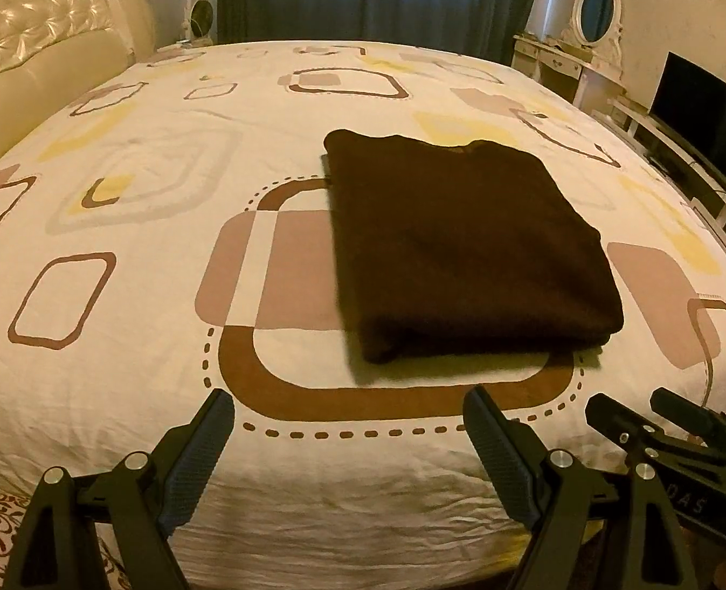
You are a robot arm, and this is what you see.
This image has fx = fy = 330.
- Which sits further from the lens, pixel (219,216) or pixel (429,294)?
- pixel (219,216)
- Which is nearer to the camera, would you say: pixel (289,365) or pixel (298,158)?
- pixel (289,365)
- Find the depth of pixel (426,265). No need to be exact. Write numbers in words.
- seven inches
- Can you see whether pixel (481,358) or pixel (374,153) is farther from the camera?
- pixel (374,153)
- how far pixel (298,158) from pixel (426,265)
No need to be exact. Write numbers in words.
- nine inches
